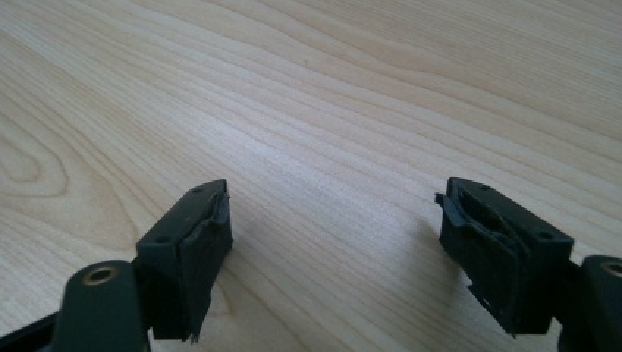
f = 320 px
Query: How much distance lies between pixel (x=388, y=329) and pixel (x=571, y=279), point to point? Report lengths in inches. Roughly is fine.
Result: Roughly 2 in.
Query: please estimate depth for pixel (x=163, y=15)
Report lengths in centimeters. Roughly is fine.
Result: It's 17 cm away.
